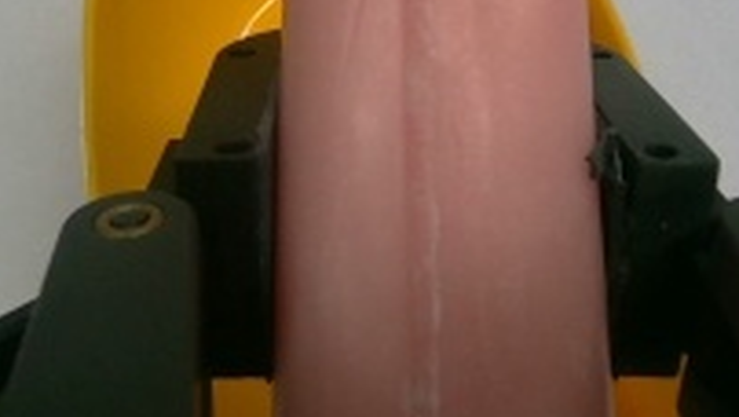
Operator: closer to camera: the yellow dish seen at (151, 9) or pixel (535, 9)?
Robot: Pixel (535, 9).
Operator: closer to camera: the pink sausage seen at (437, 133) or pixel (711, 100)?
Robot: The pink sausage seen at (437, 133).
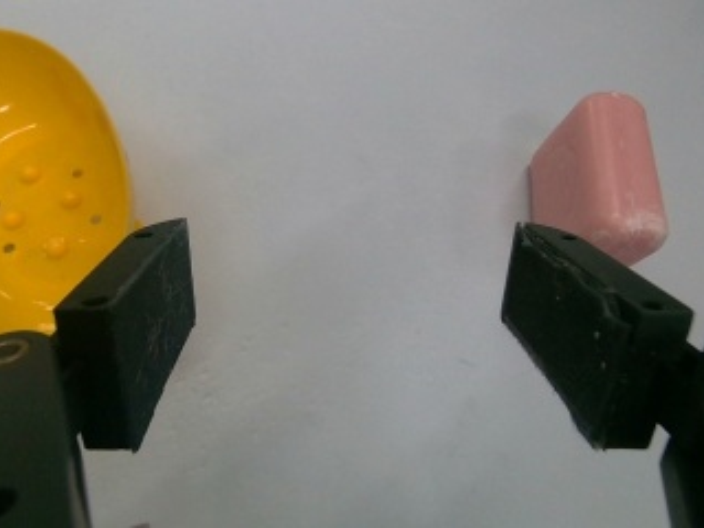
Operator: closer to camera: pixel (284, 498) or the bar seen at (597, 174)?
Robot: Pixel (284, 498).
